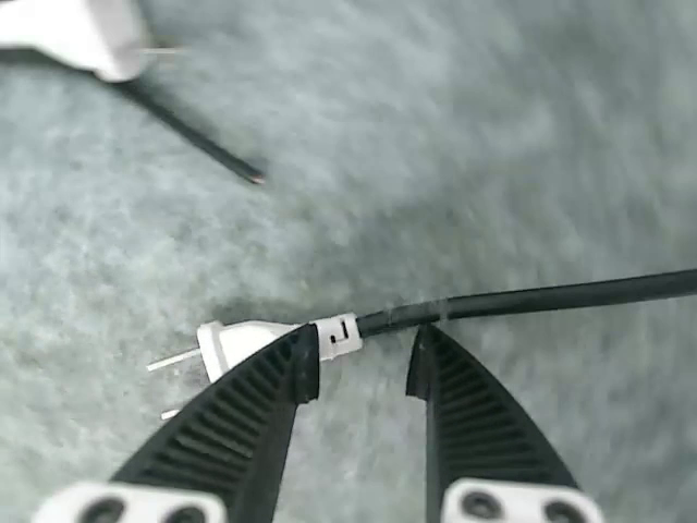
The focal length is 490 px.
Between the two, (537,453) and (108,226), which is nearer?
(537,453)

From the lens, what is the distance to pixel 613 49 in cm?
11.4

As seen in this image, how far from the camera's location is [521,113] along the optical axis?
0.385ft

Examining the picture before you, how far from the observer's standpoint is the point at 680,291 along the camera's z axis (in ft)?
0.40

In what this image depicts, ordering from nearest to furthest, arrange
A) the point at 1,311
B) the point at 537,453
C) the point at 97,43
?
the point at 537,453, the point at 97,43, the point at 1,311

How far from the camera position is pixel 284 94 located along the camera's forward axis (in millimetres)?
121

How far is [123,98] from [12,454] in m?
0.10

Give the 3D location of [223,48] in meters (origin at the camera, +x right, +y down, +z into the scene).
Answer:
(-0.033, -0.052, 0.120)

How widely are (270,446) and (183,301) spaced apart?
54mm

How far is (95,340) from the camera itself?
0.436 feet

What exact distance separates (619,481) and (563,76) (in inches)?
4.13

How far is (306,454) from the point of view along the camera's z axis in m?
0.13

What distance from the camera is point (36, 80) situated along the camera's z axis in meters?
0.12

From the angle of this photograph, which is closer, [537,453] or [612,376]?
[537,453]

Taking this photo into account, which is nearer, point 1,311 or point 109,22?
point 109,22

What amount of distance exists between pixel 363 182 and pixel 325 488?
0.08 metres

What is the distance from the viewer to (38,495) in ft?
0.46

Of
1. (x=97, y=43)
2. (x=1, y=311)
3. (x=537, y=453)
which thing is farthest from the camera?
(x=1, y=311)

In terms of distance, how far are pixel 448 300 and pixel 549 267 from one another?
1.03 inches

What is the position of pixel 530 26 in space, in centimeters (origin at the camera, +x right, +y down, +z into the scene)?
(4.0, -5.5, 11.4)

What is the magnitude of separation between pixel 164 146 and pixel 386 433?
94mm

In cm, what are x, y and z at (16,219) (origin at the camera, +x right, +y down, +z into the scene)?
(-9.0, -1.1, 12.9)

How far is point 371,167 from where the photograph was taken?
0.12 metres
